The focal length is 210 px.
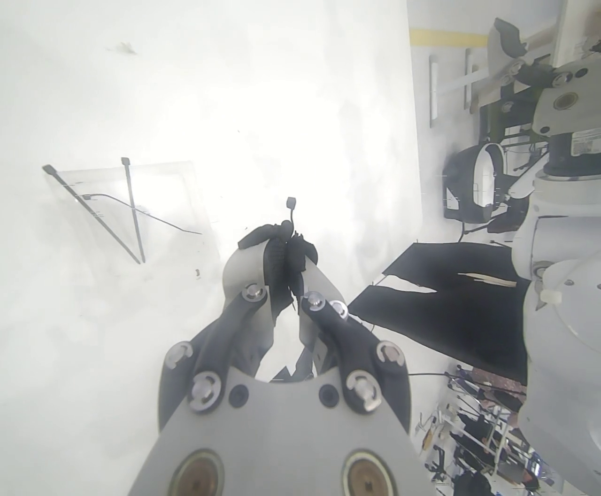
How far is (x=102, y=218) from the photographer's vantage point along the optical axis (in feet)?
0.608

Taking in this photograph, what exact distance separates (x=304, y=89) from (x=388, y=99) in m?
0.200

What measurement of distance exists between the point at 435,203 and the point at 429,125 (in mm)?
716

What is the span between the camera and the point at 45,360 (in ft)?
0.583

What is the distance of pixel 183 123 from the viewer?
0.210 meters

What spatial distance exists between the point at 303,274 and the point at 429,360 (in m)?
3.736

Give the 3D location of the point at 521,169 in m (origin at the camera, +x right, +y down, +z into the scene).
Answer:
(2.253, -0.746, 2.029)

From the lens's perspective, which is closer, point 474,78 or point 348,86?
point 348,86

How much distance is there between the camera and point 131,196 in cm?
19.5

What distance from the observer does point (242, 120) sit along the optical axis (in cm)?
24.3

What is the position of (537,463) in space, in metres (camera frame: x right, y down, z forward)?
(3.399, 2.976, 2.860)

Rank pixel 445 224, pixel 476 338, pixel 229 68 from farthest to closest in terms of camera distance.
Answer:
pixel 445 224
pixel 476 338
pixel 229 68

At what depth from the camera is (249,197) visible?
0.261 meters

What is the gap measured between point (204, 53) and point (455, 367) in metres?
4.903

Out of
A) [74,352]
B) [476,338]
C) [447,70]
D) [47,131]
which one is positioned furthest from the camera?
[447,70]

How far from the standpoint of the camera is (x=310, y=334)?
0.088m

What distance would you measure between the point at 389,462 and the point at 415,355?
10.545ft

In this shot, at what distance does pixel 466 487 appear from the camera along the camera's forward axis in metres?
3.002

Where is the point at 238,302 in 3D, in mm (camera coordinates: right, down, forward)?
(-22, 24, 90)

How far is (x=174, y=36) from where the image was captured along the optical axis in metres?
0.196

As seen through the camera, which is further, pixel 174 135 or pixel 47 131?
pixel 174 135

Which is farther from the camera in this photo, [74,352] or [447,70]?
[447,70]

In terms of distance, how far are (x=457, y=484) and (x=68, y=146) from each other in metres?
5.389
